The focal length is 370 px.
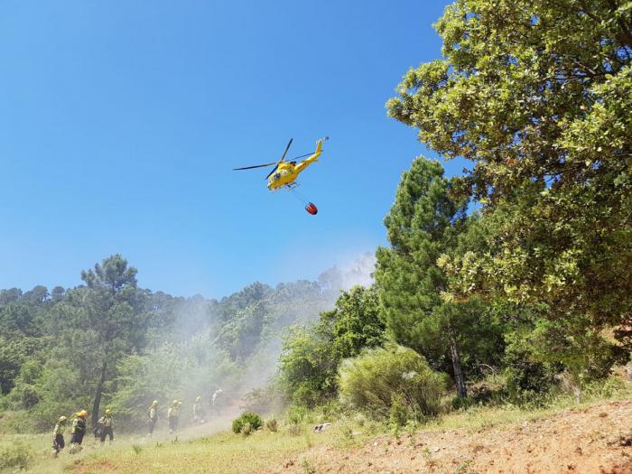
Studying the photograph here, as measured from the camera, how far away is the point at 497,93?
544 centimetres

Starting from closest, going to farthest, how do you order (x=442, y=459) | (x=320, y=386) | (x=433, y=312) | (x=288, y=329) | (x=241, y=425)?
(x=442, y=459)
(x=433, y=312)
(x=241, y=425)
(x=320, y=386)
(x=288, y=329)

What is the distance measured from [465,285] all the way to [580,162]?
260cm

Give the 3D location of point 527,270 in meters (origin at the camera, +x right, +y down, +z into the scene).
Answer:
(3.06, 0.48, 5.38)

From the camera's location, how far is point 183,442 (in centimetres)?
1762

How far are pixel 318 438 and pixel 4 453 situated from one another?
12839 millimetres

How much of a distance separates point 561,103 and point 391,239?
12.9 metres

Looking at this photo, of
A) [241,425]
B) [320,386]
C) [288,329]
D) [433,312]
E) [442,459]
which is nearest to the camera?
[442,459]

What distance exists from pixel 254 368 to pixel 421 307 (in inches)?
1764

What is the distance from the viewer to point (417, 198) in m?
18.1

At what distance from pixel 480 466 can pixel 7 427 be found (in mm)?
48538

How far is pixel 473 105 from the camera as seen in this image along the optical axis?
5.66 meters

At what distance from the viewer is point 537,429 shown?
315 inches

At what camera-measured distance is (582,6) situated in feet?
16.6

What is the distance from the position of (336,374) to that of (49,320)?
49.1 m

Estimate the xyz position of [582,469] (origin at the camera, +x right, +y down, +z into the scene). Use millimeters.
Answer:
(4280, 3737, 5973)

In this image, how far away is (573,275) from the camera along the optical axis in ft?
16.4

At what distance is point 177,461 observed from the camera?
11828mm

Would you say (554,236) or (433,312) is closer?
(554,236)

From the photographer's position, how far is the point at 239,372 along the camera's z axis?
53.5 meters

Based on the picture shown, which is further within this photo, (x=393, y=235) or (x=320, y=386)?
(x=320, y=386)

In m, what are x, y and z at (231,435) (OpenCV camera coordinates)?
(-4.20, 9.89, 18.53)

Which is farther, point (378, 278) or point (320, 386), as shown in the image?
point (320, 386)
